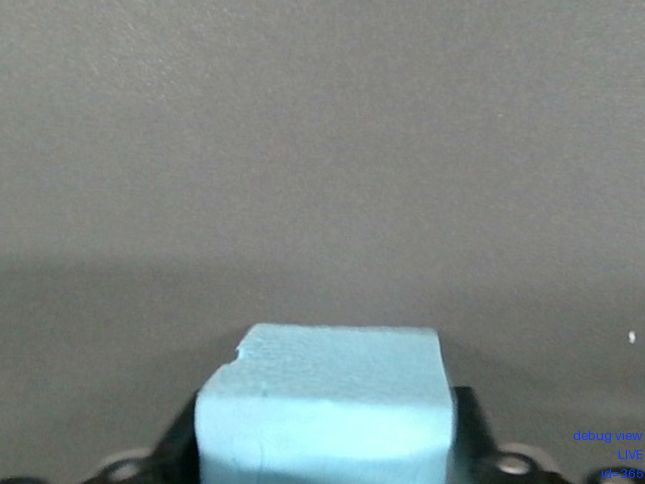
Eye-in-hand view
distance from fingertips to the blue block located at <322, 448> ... 40 mm
